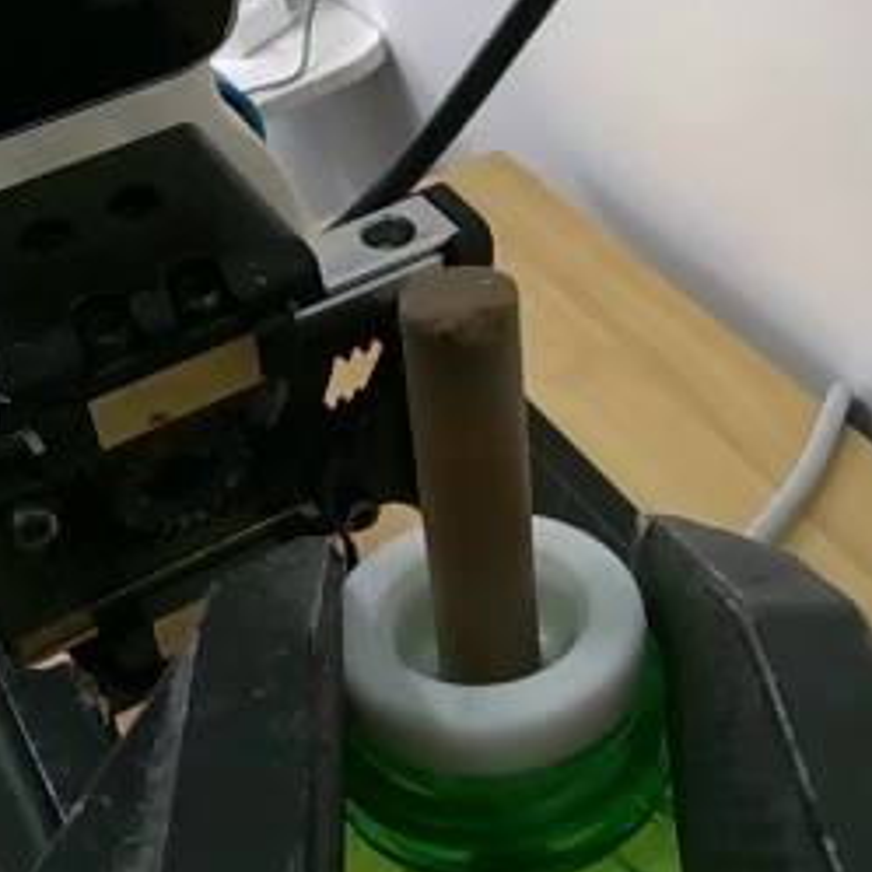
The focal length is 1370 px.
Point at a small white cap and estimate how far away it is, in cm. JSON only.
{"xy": [523, 726], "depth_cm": 8.7}
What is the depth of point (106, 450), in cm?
14.1
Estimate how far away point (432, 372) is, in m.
0.08
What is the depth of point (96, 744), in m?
0.13
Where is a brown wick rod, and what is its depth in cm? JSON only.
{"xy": [460, 309], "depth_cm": 8.0}
